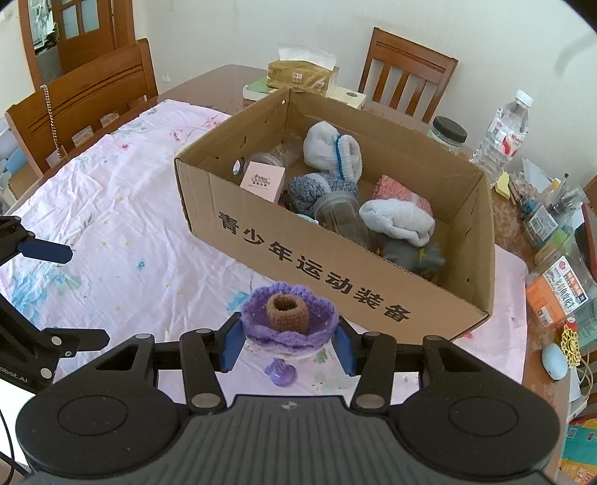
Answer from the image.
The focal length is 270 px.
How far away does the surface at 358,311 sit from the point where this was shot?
It's 24.2 cm away.

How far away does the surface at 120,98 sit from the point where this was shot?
It's 51.0 cm away.

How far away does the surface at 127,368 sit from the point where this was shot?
It's 7.6 cm away.

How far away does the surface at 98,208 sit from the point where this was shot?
It's 30.7 cm away.

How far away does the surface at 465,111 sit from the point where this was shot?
It's 94.2 cm away.

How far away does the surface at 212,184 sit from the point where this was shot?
It's 21.6 cm away.

